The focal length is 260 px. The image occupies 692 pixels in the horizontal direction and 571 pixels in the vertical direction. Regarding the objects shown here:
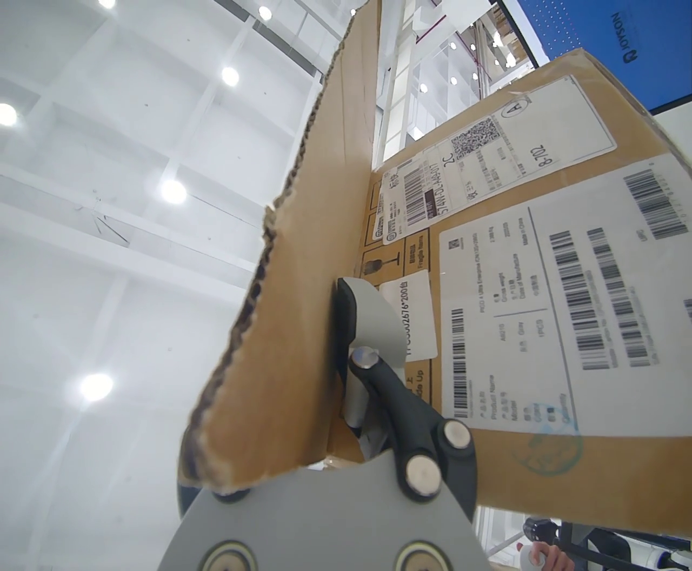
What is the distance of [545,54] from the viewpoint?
1.58 metres
